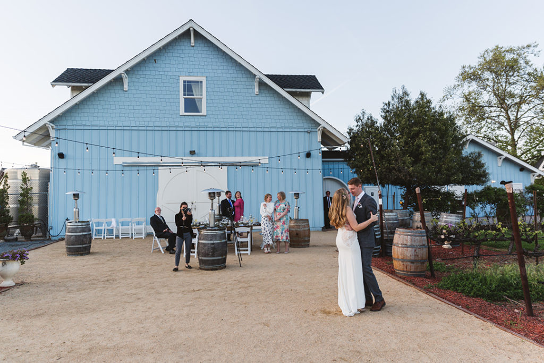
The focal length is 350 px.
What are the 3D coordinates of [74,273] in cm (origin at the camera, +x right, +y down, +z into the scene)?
(-407, 191, 722)

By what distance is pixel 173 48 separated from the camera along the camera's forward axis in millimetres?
14391

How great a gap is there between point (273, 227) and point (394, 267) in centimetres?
387

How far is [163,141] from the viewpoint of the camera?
14.1 meters

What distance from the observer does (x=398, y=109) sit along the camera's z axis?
48.7ft

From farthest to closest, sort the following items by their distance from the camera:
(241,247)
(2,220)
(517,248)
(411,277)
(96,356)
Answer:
(2,220), (241,247), (411,277), (517,248), (96,356)

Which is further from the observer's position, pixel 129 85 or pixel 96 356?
pixel 129 85

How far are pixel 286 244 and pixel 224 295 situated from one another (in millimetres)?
4444

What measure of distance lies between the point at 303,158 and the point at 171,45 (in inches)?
280

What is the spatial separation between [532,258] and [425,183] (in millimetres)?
6183

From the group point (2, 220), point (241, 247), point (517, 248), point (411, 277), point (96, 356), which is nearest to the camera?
point (96, 356)

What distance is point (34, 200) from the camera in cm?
1416

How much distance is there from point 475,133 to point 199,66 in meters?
24.3

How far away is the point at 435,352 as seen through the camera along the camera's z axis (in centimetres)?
341

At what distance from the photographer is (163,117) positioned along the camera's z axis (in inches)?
557

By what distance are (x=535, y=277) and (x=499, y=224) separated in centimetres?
110

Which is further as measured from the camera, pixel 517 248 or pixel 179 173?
pixel 179 173

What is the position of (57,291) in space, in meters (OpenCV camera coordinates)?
(-3.60, 1.84, 5.87)

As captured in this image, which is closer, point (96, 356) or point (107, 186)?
point (96, 356)

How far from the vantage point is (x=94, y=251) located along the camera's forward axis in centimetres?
1021

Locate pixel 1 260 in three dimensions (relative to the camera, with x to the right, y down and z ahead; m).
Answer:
(-4.85, 1.41, 6.29)

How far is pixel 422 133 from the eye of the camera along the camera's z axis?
45.9 ft

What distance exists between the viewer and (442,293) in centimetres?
545
